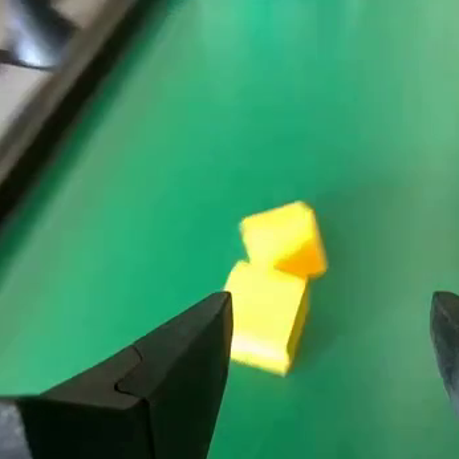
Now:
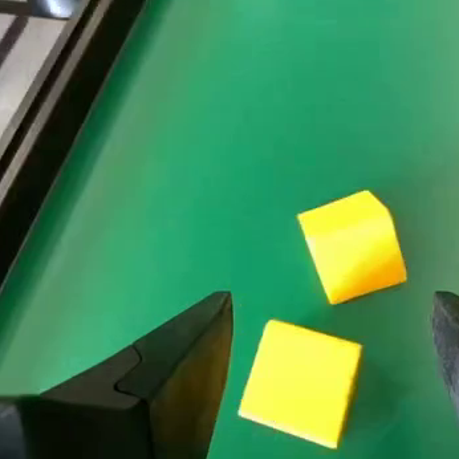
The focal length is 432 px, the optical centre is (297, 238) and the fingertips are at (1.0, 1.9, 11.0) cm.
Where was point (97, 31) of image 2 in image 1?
[77, 80]
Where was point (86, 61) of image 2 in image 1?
[64, 105]
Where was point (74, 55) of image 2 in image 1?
[52, 100]
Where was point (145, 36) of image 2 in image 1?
[118, 85]
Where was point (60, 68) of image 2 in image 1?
[35, 111]
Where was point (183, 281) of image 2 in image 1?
[141, 270]
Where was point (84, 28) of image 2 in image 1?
[62, 78]
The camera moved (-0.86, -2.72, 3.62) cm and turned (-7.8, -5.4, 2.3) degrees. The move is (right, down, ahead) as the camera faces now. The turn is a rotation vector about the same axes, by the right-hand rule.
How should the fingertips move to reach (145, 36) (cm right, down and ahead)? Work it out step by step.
Same point in image 1: (118, 85)
Lens distortion: small
Corrected for the turn = (118, 85) rotated by (7.8, 5.4, -2.3) degrees = (148, 29)
Parallax in y = 29 − 36 = -7 px, too small to triangulate
Estimated depth ≈ 21.9 cm
Right of the camera ≈ -7.8 cm
Down from the camera ≈ -10.4 cm
From the fingertips = (right, down, depth) − fingertips = (-7.8, -10.4, 21.9) − (1.0, 1.9, 11.0) = (-8.8, -12.3, 10.9) cm
Between the fingers? no
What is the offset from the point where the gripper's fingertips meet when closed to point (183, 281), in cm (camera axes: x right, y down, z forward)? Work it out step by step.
Same point in image 1: (141, 270)
Lens distortion: small
Corrected for the turn = (141, 270) rotated by (7.8, 5.4, -2.3) degrees = (186, 216)
Parallax in y = 216 − 281 = -65 px
Pixels from centre = 216 − 238 = -22 px
Depth = (focal length × move down − pixels from centre × move ahead) / parallax = (432 × (-2.72) − (-22) × 3.62) / (-65) = (-1175.04 − (-79.64)) / (-65) = -1095.4 / (-65) = 16.9 cm
Right of the camera = (x − centre x) × depth / focal length = (183 − 297) × 16.9 / 432 = -4.5 cm
Down from the camera = (y − centre y) × depth / focal length = (281 − 238) × 16.9 / 432 = 1.7 cm
From the fingertips = (right, down, depth) − fingertips = (-4.5, 1.7, 16.9) − (1.0, 1.9, 11.0) = (-5.5, -0.2, 5.9) cm
Between the fingers? no
